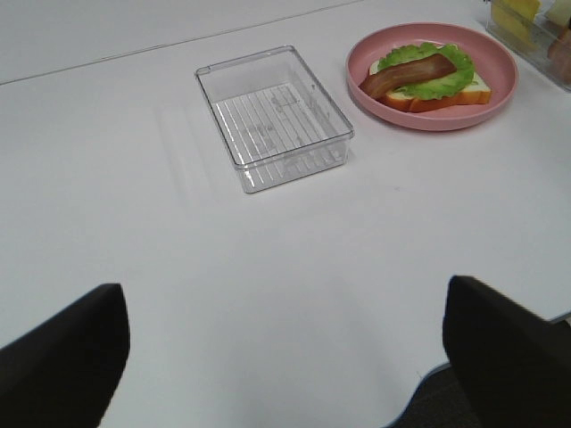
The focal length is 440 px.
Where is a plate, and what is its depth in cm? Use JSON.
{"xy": [494, 62], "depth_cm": 57.4}
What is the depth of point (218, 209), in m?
0.464
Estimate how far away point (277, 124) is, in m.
0.549
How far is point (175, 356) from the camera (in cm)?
36.3
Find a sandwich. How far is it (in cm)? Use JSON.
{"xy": [425, 78], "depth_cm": 54.2}
